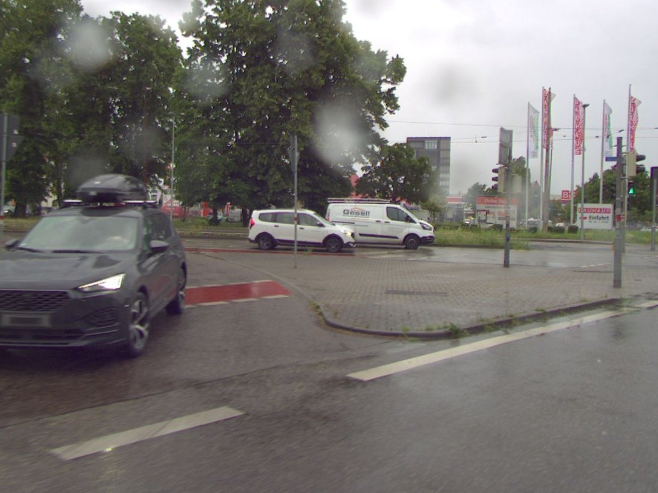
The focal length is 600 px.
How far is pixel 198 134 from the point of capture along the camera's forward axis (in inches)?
1965

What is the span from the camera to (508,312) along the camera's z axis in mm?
9833

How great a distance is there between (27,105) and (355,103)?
30.3 metres

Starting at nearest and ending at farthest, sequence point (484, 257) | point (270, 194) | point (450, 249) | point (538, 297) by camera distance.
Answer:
point (538, 297)
point (484, 257)
point (450, 249)
point (270, 194)

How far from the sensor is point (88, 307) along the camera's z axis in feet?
18.6

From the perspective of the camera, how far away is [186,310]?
9337 millimetres

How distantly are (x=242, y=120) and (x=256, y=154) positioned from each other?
3245 mm

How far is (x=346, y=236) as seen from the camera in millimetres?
24061

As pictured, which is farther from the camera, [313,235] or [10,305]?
[313,235]

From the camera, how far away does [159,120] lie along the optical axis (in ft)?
203

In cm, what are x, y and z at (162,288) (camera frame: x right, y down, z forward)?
(-214, 52, 752)

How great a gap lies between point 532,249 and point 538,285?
1365cm

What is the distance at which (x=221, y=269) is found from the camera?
15.8 m

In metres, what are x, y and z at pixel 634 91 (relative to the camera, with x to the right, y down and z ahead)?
(24.00, -11.96, 50.61)

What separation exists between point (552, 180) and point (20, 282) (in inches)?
1689

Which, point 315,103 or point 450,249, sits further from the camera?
point 315,103

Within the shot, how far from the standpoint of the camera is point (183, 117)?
52493 mm

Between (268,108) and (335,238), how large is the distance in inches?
1071

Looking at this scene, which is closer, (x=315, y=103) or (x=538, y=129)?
(x=315, y=103)

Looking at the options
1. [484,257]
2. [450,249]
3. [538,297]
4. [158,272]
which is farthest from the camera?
[450,249]

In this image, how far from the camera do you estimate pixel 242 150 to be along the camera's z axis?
48028 mm

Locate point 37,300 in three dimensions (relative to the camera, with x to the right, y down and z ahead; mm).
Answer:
(-2877, 523, 5645)

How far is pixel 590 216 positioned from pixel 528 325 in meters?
46.4
